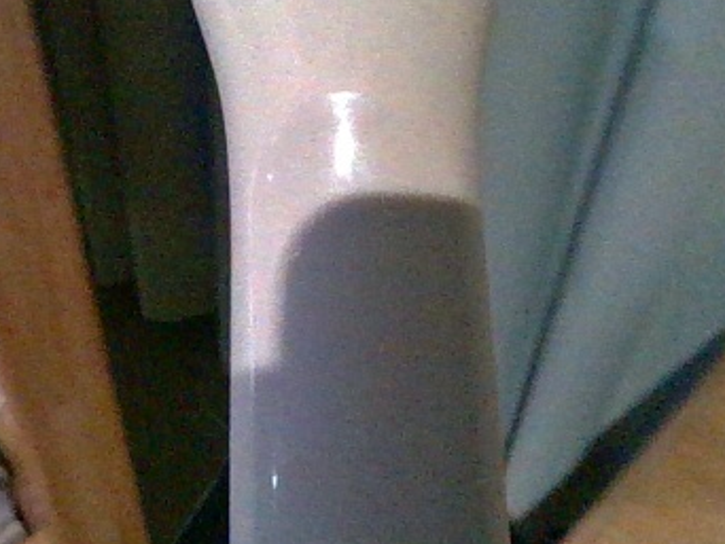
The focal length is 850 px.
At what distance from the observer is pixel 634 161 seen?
593mm

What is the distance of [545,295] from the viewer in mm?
649

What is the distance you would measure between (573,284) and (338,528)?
0.60 m

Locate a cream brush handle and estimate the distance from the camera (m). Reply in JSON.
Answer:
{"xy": [350, 81], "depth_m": 0.076}

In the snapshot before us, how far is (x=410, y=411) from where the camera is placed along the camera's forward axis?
0.229 feet

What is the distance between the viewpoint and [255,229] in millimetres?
76

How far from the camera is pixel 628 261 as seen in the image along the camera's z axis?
637 millimetres

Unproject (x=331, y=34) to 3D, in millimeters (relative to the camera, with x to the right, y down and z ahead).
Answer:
(-3, -21, 77)

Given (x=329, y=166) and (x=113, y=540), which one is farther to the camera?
(x=113, y=540)

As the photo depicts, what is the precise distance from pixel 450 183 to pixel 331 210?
0.038ft

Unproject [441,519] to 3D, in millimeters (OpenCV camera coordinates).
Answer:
(6, 20, 69)

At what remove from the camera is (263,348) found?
72 mm

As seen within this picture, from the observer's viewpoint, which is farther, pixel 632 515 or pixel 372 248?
pixel 632 515

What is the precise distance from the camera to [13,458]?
42.2 centimetres

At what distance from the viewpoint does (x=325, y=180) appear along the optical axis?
7.4 cm

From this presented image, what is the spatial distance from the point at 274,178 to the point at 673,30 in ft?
1.66
